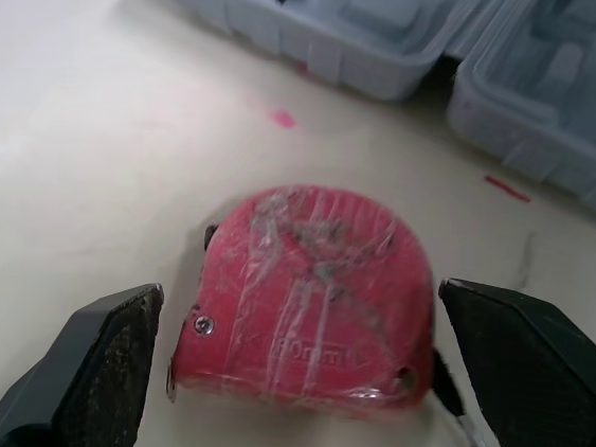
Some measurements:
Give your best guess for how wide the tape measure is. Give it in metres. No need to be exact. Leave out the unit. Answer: 0.05
